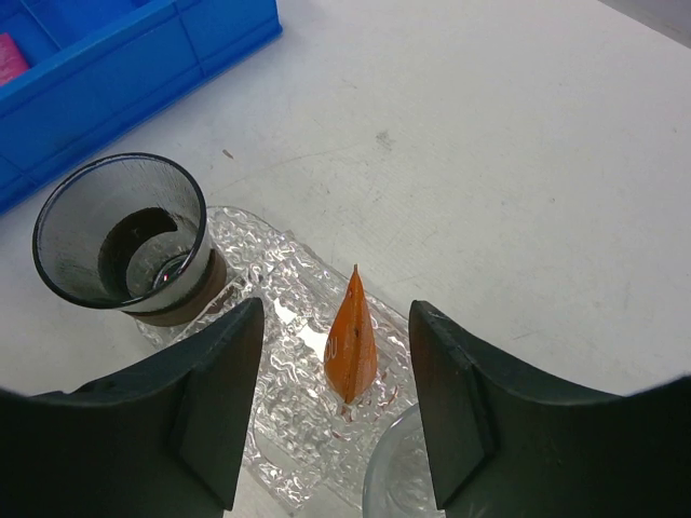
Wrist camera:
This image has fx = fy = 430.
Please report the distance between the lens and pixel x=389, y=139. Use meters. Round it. 0.35 meters.
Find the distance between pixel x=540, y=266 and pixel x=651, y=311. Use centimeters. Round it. 8 centimeters.
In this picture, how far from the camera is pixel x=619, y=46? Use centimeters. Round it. 38 centimeters.
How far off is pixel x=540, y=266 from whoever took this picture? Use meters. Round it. 0.31 meters.
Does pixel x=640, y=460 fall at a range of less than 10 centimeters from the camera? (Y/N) Y.
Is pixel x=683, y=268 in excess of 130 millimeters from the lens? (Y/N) Y.
